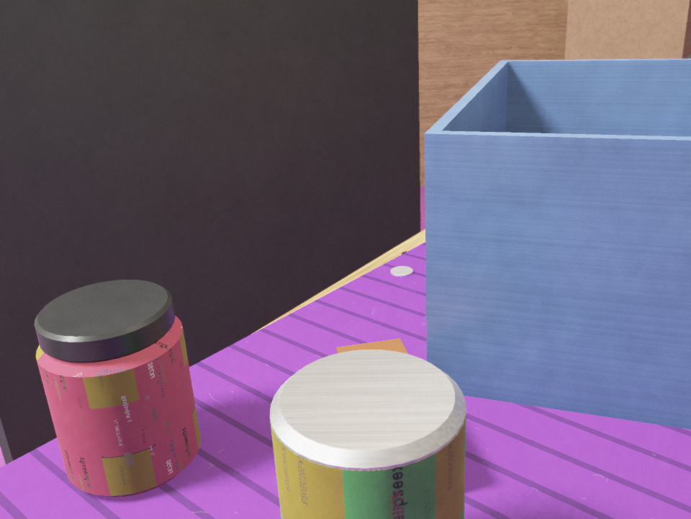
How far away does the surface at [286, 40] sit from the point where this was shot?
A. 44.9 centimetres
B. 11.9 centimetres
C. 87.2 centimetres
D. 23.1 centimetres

C.

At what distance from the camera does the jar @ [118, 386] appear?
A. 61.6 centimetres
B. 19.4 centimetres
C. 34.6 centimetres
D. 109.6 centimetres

C.

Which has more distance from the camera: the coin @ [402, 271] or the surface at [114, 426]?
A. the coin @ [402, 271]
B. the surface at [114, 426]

A.

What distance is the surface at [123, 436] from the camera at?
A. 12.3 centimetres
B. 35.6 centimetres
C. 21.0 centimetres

B.

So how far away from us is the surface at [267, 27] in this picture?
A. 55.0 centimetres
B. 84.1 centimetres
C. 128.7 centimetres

B.

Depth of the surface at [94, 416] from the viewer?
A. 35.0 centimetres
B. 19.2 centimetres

A.

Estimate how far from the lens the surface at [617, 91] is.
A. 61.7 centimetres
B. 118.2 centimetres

A.

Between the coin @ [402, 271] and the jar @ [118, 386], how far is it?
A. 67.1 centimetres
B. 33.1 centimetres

B.

